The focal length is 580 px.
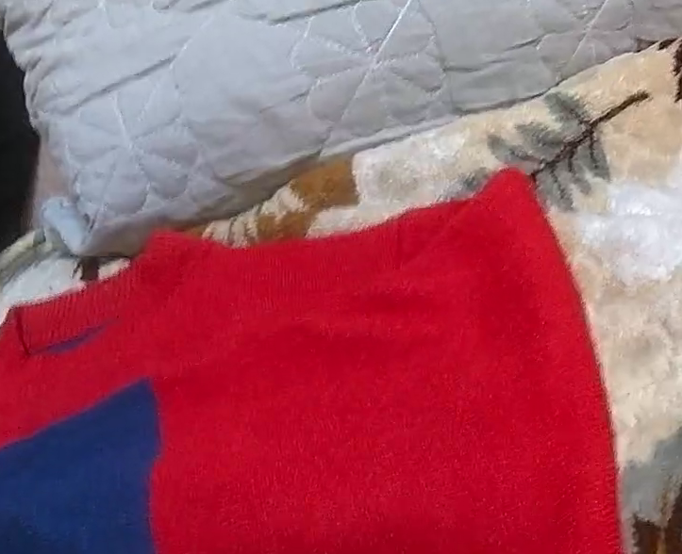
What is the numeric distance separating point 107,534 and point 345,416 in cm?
7.8

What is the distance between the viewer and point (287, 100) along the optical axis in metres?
0.30

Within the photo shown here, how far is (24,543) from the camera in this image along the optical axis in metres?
0.15

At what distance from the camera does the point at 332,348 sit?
0.18m

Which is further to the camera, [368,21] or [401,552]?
[368,21]

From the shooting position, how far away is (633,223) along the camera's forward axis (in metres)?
0.20

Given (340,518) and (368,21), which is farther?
(368,21)

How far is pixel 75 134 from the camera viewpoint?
12.07 inches

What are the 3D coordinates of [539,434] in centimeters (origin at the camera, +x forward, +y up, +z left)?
(14.2, -3.7, -5.3)

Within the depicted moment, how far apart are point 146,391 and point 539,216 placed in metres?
0.15

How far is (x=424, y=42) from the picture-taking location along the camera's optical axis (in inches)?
11.74

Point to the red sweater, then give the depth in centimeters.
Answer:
(341, 468), 14.4 centimeters

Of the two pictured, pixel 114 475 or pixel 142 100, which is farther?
pixel 142 100

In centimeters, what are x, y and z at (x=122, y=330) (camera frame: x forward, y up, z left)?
(25.8, -2.3, 10.2)

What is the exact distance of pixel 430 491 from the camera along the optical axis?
134 millimetres

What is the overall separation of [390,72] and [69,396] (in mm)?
230

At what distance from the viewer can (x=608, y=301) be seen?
183 millimetres
